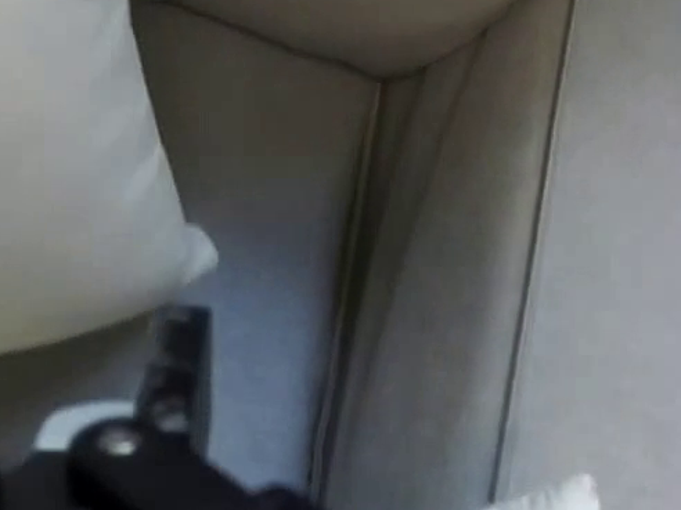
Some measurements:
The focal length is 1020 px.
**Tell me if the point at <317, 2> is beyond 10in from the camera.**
yep

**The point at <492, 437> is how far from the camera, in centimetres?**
41cm

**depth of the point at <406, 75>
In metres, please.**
0.54m

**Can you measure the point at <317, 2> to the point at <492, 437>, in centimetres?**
22cm

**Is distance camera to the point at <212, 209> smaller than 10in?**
nope

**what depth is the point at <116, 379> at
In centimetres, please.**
45cm

